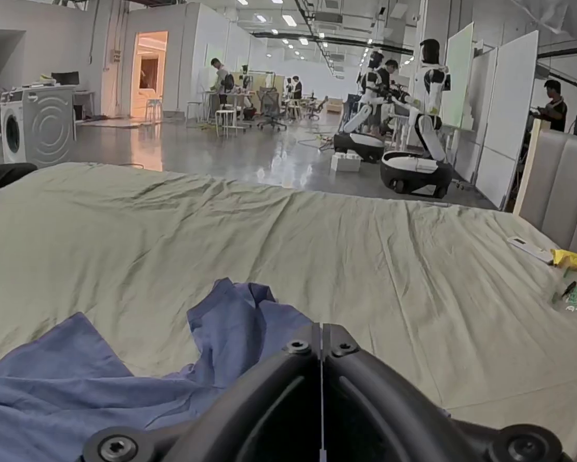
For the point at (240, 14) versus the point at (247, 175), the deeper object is the point at (240, 14).
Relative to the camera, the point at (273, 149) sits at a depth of 4.40 m.
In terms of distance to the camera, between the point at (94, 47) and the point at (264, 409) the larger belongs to the point at (94, 47).
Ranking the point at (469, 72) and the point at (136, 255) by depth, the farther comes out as the point at (469, 72).
